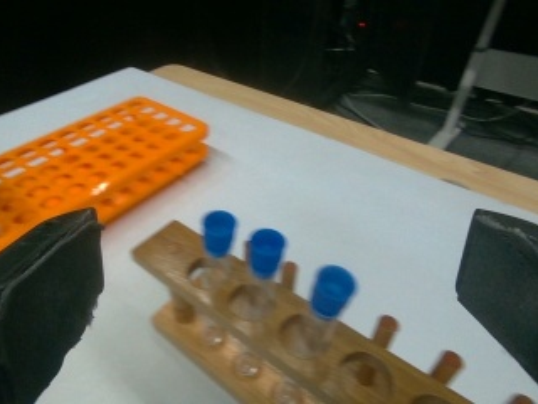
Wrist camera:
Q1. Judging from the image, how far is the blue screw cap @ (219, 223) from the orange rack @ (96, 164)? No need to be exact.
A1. 0.22 meters

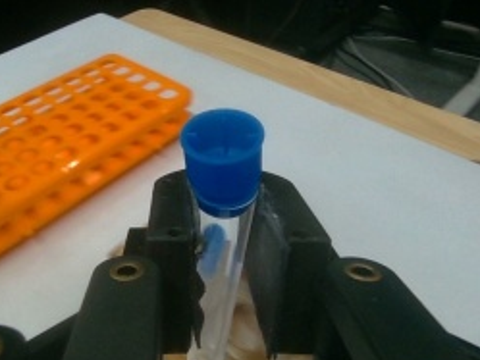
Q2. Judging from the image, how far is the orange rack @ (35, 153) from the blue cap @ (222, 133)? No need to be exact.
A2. 0.29 meters

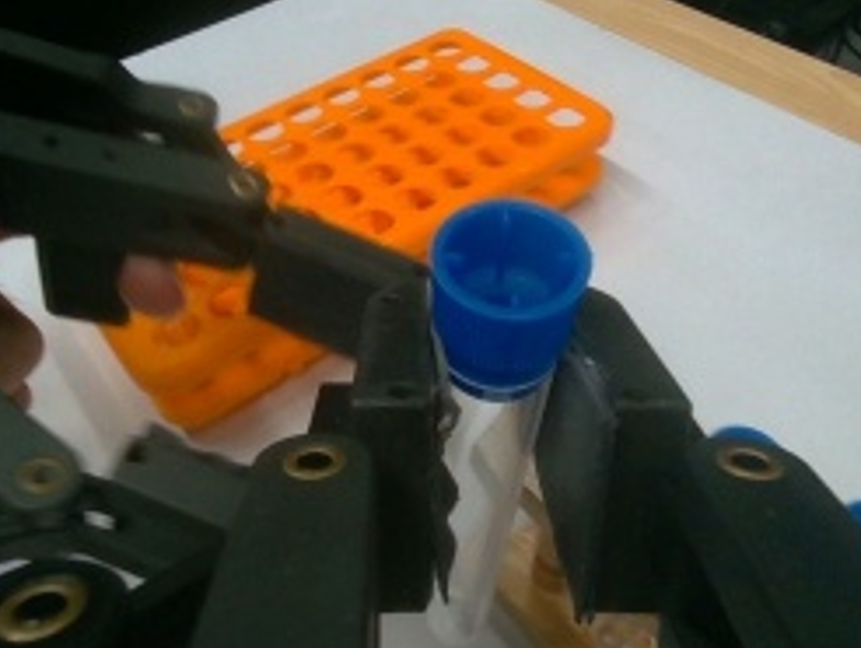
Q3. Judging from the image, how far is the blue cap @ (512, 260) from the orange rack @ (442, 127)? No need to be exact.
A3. 0.30 meters

